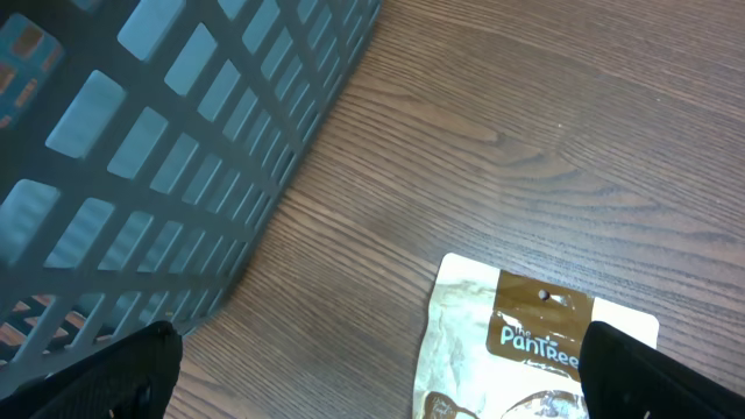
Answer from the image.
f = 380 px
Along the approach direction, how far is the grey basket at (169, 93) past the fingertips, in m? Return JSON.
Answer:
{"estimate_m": 0.072}
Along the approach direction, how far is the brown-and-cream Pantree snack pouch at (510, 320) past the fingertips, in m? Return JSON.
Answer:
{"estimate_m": 0.133}
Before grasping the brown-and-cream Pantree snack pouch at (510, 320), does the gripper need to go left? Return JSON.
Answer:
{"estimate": false}
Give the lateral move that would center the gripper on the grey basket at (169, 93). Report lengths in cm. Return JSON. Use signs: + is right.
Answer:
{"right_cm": -7.5}
